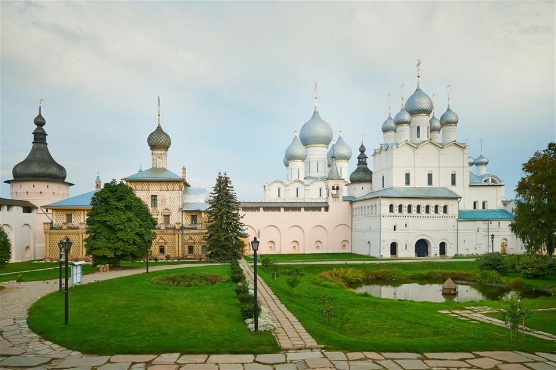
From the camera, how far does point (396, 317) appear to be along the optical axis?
1382 centimetres

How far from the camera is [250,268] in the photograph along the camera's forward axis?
79.3 ft

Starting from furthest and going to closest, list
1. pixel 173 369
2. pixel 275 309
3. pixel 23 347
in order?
pixel 275 309 > pixel 23 347 > pixel 173 369

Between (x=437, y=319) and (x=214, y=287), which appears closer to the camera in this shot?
(x=437, y=319)

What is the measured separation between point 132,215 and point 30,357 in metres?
16.5

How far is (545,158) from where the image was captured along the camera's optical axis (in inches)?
882

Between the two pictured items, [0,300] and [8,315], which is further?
[0,300]

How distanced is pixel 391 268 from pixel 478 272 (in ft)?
17.8

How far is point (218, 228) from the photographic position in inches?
1144

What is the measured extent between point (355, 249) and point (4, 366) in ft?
116

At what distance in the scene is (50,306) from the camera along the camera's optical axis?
12961 mm

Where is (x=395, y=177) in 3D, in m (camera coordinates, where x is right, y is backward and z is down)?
(11.08, -37.69, -0.74)

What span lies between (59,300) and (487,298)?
62.5ft

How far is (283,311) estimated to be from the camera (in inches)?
494

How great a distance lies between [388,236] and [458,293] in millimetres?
14042

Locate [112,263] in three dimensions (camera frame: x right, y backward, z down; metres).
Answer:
(-9.82, -23.59, 4.64)

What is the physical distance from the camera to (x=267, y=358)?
8219mm

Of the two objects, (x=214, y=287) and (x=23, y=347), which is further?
(x=214, y=287)

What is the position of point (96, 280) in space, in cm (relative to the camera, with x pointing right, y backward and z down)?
(-865, -1900, 457)

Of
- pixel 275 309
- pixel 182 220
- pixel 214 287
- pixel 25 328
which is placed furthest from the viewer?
pixel 182 220

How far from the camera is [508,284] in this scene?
78.0ft

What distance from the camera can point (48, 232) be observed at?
32.5 meters

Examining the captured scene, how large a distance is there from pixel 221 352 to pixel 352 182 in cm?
3808
